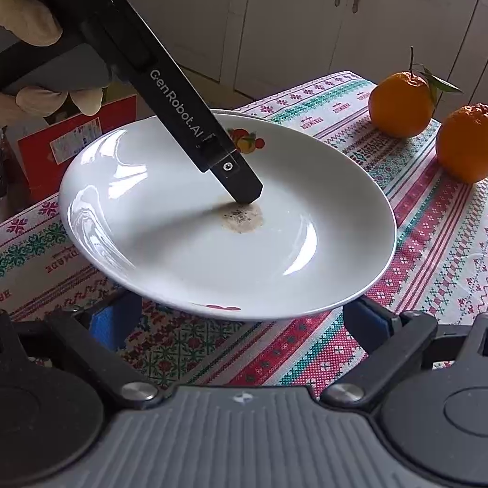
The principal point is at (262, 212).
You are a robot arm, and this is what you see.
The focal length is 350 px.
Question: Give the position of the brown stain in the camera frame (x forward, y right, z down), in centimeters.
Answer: (17.4, -0.2, 0.4)

